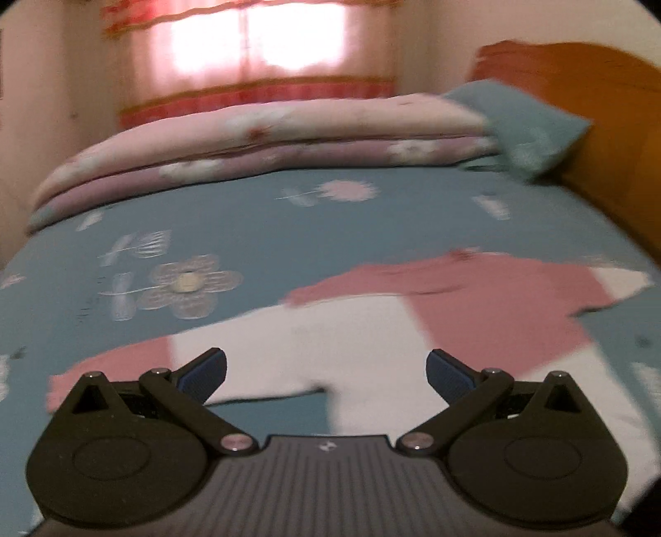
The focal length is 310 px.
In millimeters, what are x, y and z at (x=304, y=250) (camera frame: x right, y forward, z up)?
(-42, 568, 52)

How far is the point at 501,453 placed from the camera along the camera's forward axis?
0.169ft

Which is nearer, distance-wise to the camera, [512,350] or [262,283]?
[512,350]

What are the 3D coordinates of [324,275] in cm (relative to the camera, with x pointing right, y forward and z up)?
(-0.4, 51.0, 0.5)

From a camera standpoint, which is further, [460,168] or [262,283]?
[460,168]

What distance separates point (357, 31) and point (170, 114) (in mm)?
1536

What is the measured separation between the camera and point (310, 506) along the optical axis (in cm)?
4.3

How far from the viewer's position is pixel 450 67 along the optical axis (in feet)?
5.589

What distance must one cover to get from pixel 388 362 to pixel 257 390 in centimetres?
16.4

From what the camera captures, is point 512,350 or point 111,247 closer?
point 512,350

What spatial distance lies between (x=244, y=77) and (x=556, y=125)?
1.976 m

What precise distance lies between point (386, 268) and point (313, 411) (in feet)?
0.939

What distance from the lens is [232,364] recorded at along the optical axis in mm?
365

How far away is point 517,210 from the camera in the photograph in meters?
0.723

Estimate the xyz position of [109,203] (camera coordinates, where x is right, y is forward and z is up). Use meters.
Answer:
(-0.710, 0.799, 0.245)

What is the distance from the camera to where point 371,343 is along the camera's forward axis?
1.292 feet

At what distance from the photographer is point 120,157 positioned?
0.768 m

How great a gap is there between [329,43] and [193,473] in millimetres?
2473

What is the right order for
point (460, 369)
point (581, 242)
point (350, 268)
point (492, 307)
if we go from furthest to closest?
1. point (581, 242)
2. point (350, 268)
3. point (492, 307)
4. point (460, 369)

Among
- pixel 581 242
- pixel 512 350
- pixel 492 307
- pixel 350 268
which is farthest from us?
pixel 581 242

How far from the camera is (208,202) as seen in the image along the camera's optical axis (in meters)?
0.747

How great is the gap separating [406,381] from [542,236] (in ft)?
1.866

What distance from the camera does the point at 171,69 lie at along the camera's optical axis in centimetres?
163.8
